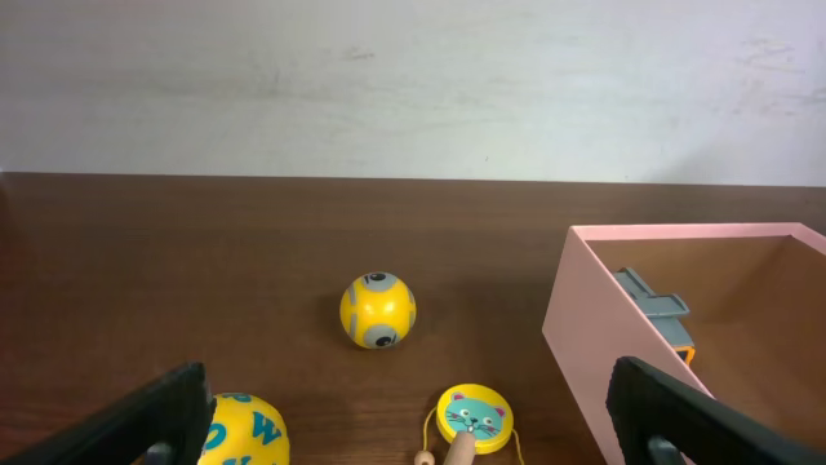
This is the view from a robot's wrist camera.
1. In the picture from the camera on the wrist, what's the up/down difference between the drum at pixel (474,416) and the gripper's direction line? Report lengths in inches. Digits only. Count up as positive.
-6.0
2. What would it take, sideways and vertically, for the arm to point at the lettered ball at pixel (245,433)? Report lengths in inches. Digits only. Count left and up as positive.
[+3.3, -4.3]
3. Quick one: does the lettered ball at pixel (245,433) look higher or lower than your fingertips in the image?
lower
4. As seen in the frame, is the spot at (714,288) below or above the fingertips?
above
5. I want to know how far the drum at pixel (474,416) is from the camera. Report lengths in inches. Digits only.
10.7
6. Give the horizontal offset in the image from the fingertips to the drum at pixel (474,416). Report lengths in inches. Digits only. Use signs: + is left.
-1.5
